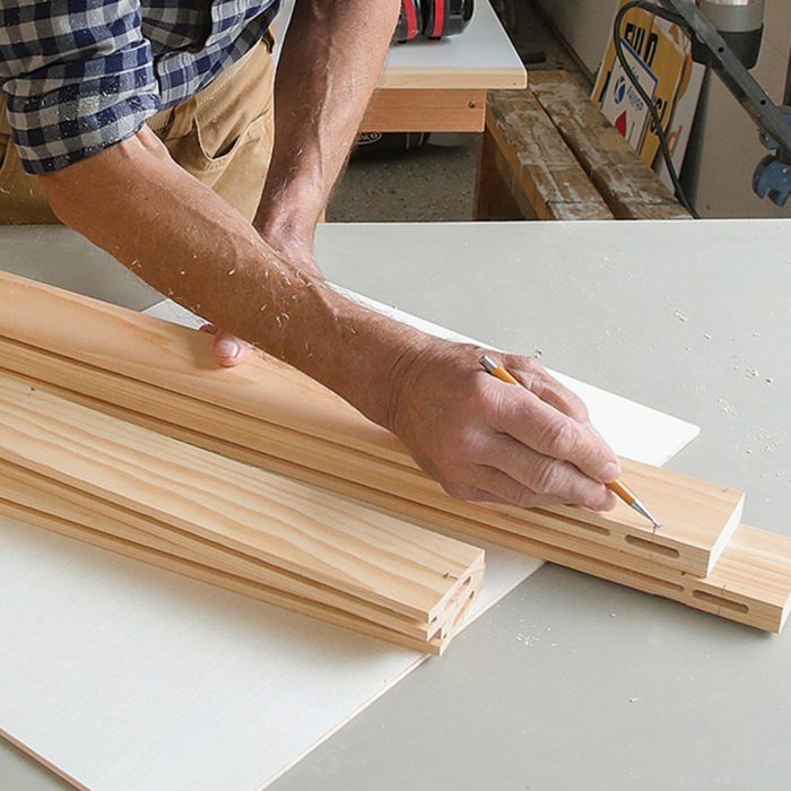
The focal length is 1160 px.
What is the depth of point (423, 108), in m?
2.697
